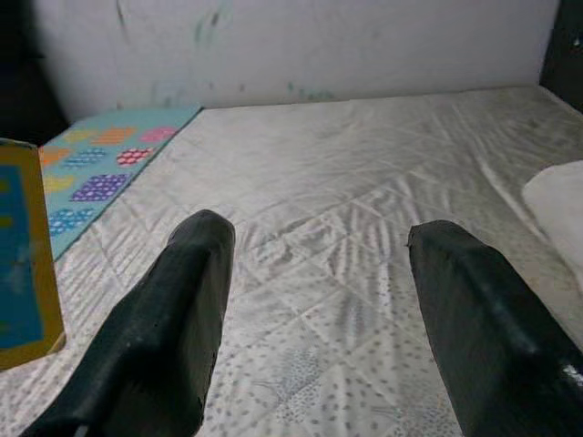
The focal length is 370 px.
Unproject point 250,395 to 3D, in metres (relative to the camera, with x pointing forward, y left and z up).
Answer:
(0.466, 0.050, -0.225)

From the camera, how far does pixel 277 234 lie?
72.6 cm

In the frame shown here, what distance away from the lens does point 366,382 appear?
46.1 cm

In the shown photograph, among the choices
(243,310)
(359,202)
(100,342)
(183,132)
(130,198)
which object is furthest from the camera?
(183,132)

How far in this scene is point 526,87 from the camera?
1168mm

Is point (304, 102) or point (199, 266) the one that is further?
point (304, 102)

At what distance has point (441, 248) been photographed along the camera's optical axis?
84 millimetres

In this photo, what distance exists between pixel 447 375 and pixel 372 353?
17.42 inches

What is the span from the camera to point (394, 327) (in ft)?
1.716

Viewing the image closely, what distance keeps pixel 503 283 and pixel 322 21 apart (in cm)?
129.9

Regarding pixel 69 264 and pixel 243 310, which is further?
pixel 69 264

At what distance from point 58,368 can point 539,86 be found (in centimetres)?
141.0

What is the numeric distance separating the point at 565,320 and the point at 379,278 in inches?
9.94

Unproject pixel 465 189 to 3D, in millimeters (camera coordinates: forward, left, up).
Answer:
(778, -364, 55)

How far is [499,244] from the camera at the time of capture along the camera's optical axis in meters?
0.639

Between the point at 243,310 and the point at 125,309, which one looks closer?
the point at 125,309

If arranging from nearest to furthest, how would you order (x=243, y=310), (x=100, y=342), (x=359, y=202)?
(x=100, y=342), (x=243, y=310), (x=359, y=202)

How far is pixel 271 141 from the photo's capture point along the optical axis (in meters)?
1.088

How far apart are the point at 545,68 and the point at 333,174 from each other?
0.800m

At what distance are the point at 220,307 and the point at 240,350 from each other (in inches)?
18.50

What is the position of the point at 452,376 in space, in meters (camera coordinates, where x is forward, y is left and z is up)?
(0.080, -0.035, -0.035)

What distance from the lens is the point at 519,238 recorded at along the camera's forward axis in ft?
2.114

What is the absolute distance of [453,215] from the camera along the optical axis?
2.345ft
